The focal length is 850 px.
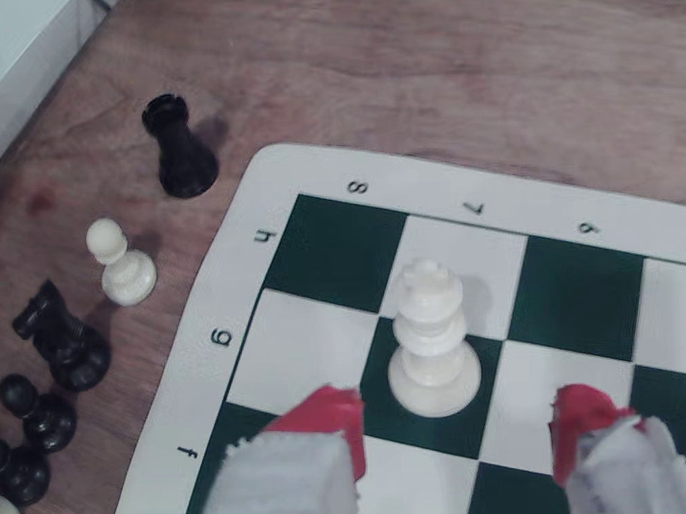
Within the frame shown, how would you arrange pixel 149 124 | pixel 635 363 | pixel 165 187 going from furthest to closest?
1. pixel 165 187
2. pixel 149 124
3. pixel 635 363

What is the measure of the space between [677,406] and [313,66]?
17.5cm

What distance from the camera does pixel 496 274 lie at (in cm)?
24.7

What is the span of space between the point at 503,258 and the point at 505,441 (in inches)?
2.29

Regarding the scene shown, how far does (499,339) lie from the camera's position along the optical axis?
0.236 meters

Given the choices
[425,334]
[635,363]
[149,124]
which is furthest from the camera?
[149,124]

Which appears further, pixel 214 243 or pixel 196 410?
pixel 214 243

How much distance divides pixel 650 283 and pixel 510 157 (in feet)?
0.207

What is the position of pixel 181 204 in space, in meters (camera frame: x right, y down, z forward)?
(-0.055, -0.017, 0.277)

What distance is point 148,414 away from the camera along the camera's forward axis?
23.6 cm

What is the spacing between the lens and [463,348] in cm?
21.7

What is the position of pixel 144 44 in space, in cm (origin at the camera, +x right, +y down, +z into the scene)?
(-8.3, -8.5, 32.4)

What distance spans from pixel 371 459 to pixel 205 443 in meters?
0.048

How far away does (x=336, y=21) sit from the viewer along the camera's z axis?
12.46 inches

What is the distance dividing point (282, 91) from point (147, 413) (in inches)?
4.99

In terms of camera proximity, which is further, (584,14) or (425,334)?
(584,14)

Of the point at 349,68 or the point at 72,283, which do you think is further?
the point at 349,68

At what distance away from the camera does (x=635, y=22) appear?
29.9 cm

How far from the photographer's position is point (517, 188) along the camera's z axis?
0.863ft

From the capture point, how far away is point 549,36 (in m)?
0.299

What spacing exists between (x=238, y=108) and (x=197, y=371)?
10.3 centimetres

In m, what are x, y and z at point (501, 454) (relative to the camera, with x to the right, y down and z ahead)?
(0.041, 0.053, 0.217)

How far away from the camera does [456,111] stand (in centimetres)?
28.4
